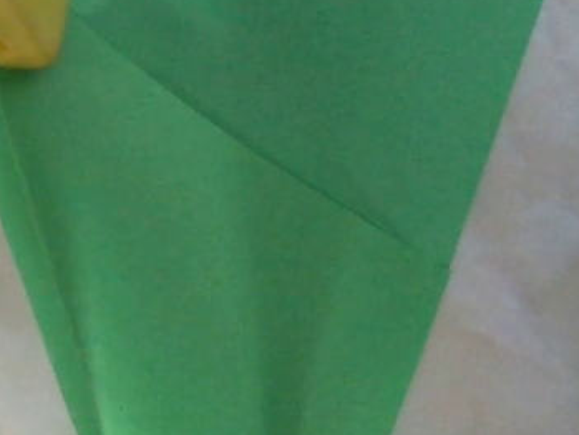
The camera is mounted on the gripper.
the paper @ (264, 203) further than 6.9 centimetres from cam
yes

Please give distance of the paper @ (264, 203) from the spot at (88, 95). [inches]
1.4 inches

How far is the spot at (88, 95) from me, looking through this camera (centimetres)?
10.9 centimetres

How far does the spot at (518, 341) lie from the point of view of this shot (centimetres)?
12.0 centimetres

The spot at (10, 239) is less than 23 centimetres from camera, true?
yes

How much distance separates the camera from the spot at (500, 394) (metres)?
0.117 metres

